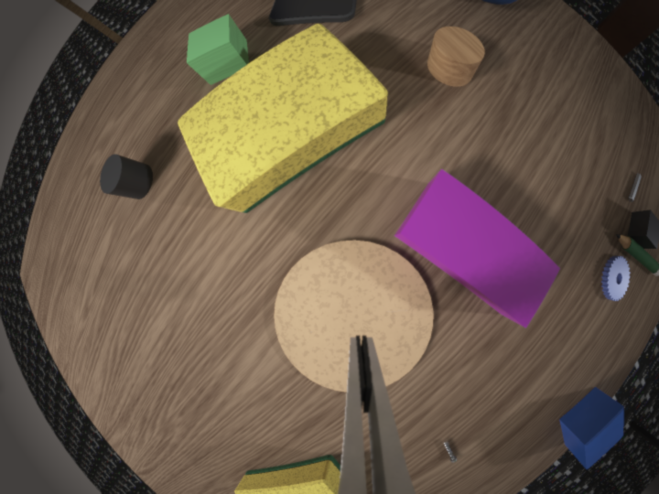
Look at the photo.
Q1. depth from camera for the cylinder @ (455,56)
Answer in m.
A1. approximately 0.123 m

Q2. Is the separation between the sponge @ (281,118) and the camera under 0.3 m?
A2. yes

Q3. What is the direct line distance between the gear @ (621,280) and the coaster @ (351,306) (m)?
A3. approximately 0.223 m

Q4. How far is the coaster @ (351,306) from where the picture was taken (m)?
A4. approximately 0.158 m

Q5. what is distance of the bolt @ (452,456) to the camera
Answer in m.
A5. approximately 0.147 m

